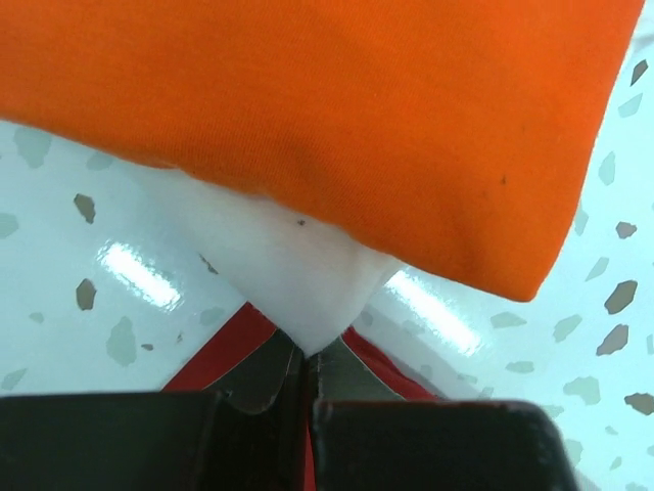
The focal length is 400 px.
The Euclidean distance from the surface at (136, 95) to the surface at (412, 217) measures 0.09 m.
The Euclidean distance from the surface at (315, 367) to the surface at (133, 350) measures 0.12 m.
The Euclidean distance from the surface at (463, 286) to the surface at (94, 234) measures 0.17 m.
The surface at (133, 350) lies at roughly 0.18 m from the camera.
From the viewpoint of this photo, the surface at (203, 407) is 0.03 m away.
